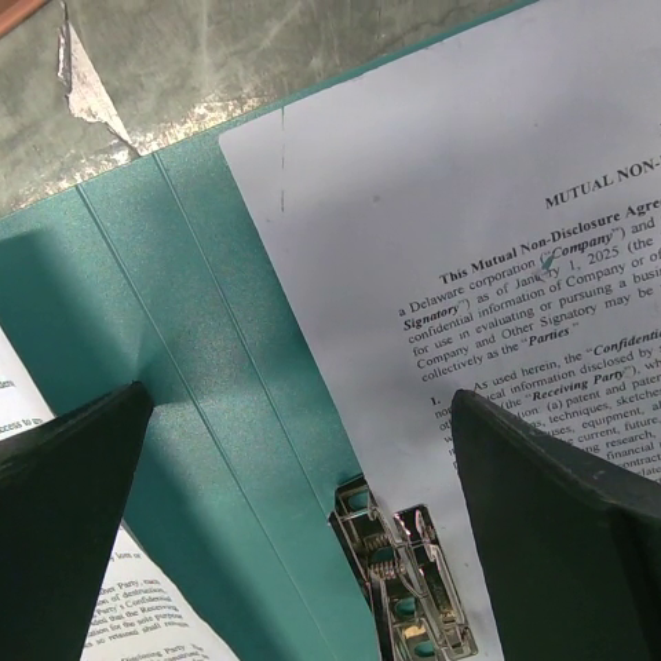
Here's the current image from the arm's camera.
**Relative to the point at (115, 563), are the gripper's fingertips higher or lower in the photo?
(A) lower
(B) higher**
(B) higher

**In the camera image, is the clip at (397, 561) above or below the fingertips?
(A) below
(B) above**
(A) below

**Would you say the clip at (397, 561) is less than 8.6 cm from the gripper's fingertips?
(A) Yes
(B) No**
(A) Yes

